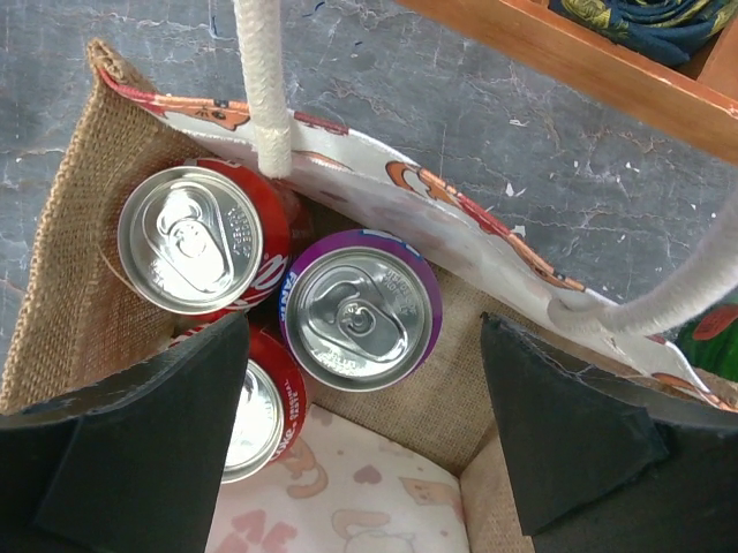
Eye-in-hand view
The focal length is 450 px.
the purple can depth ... 16 centimeters
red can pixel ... <191, 240>
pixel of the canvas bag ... <381, 191>
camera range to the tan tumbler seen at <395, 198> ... not in frame
